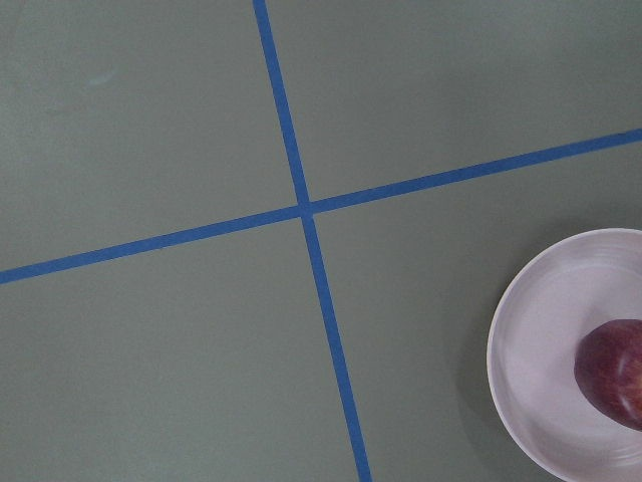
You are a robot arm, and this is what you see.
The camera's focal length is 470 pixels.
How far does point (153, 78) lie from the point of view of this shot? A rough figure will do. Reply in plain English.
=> Approximately 39 cm.
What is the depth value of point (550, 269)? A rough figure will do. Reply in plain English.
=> Point (550, 269) sits about 37 cm away.
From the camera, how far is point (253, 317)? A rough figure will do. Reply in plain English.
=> About 38 cm.
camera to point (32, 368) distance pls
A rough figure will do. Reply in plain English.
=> Its depth is about 38 cm.
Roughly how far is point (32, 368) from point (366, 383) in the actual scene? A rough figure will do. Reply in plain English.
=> It's about 28 cm.
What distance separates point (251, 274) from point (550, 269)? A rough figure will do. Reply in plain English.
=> I'd say 24 cm.
